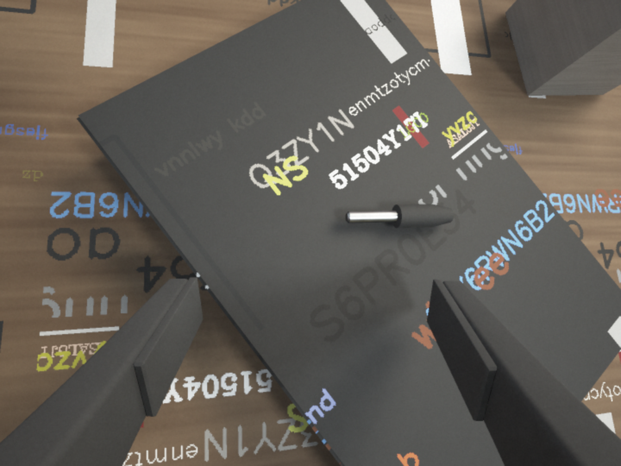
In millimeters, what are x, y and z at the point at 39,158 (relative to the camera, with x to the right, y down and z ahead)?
(-102, -28, 132)

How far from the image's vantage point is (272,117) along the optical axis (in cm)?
12.4

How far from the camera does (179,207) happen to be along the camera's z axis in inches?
4.38

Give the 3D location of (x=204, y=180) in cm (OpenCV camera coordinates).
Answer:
(-3.5, -1.7, 11.4)

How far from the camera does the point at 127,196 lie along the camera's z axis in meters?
0.14

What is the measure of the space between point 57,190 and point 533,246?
0.18 meters

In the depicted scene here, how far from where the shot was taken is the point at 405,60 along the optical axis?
0.460 ft

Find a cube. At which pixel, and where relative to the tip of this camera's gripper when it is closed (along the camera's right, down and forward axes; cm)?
(567, 45), offset (11.8, -10.7, 5.3)

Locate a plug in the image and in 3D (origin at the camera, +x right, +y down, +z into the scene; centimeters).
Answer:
[405,216], at (3.2, -0.6, 11.7)

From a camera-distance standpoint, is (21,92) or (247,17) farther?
(247,17)

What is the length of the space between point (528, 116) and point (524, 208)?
75 mm

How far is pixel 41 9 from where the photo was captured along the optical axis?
14.3 cm

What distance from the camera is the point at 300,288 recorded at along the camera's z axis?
0.11 metres

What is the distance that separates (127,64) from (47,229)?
7.4 centimetres

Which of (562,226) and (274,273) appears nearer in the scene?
(274,273)

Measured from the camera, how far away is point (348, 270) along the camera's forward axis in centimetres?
11.8

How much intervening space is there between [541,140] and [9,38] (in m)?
0.24

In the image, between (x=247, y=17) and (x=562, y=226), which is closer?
(x=562, y=226)

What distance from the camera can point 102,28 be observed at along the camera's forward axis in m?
0.15

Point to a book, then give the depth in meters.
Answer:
(329, 286), 0.116 meters
